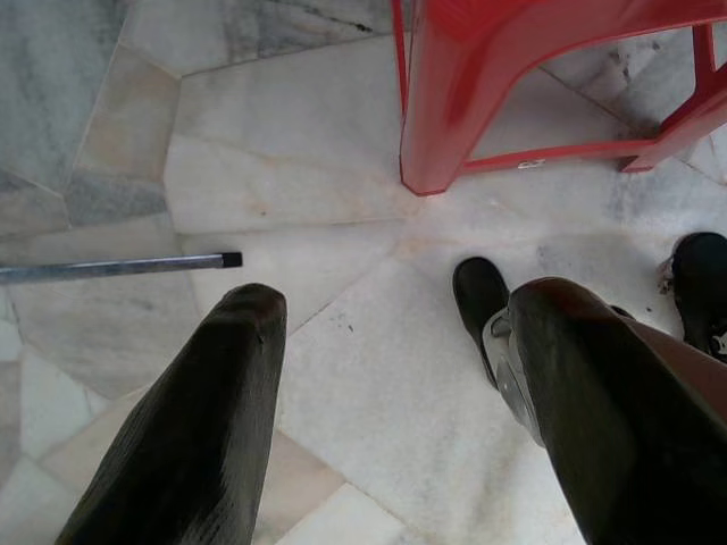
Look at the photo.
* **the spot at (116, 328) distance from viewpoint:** 72.0 cm
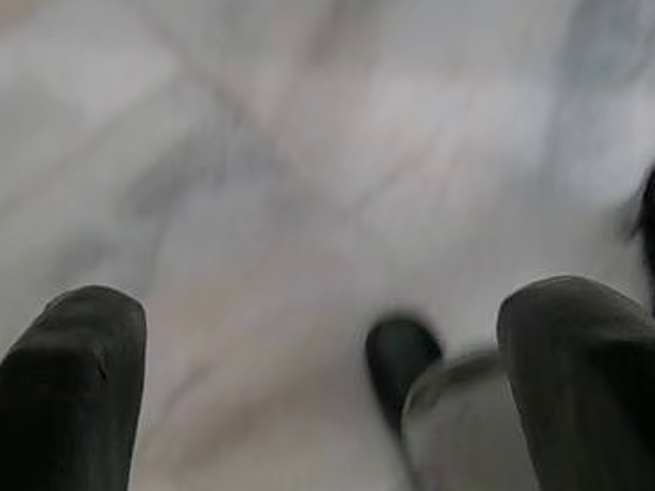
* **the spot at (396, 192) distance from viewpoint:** 64.0 cm
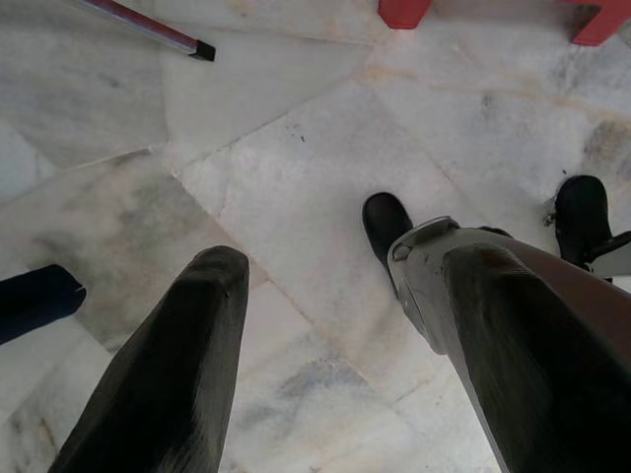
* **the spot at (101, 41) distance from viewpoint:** 63.1 cm
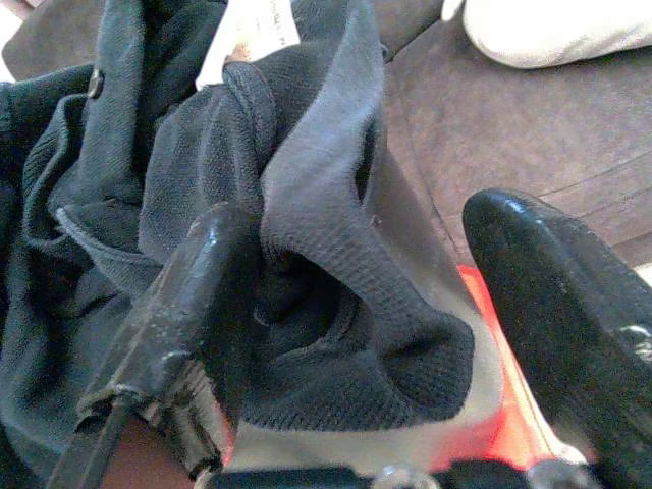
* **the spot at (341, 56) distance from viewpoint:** 11.3 cm
